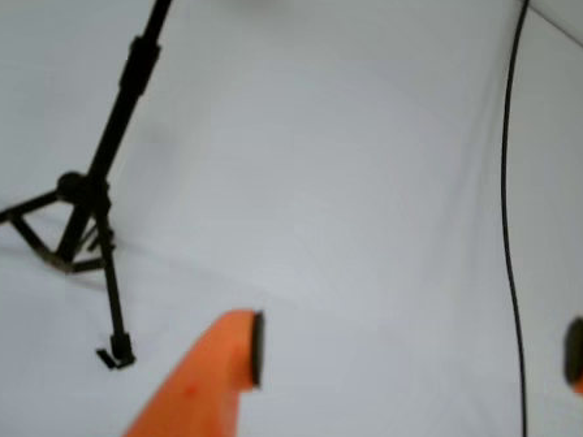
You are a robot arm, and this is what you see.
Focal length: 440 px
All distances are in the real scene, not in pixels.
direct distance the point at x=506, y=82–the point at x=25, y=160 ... 506 mm
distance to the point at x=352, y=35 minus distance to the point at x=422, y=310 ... -122 mm
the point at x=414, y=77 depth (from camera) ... 468 mm
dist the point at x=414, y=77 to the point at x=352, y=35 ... 81 mm
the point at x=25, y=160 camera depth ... 436 mm
